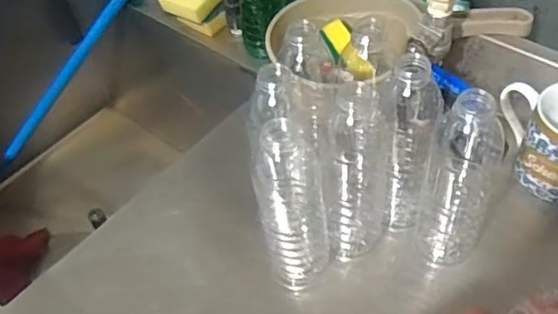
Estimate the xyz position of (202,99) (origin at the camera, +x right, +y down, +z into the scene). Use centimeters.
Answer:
(-15.7, -11.8, 118.7)

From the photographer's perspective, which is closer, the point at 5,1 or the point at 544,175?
the point at 544,175

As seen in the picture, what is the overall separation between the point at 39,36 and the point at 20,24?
0.164 ft

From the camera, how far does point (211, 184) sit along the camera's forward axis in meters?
0.66

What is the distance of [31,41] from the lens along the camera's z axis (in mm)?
1081

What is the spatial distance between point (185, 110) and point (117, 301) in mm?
669

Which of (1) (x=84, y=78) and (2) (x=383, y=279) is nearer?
(2) (x=383, y=279)

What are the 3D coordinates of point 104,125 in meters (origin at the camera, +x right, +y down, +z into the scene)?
(-0.359, -0.064, 1.193)

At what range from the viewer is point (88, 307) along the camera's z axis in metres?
0.57

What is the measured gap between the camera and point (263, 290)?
59.3 centimetres

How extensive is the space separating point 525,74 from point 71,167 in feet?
2.85

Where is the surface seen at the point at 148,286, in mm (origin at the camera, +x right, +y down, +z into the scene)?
(-132, 131, 588)

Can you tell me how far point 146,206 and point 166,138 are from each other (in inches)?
23.38

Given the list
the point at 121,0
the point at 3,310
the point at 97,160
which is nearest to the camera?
the point at 3,310

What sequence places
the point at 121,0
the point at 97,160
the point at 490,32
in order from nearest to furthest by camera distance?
the point at 490,32 < the point at 121,0 < the point at 97,160

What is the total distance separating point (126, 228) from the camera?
63.5 cm

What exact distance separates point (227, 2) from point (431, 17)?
0.32 m

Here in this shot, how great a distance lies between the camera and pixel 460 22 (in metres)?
0.65

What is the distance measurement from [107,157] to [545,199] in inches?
33.85

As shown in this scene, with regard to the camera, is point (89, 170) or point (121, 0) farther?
point (89, 170)

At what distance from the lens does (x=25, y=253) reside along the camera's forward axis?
41.95 inches

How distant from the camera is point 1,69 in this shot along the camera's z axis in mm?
1059

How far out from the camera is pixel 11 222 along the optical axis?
1112 millimetres
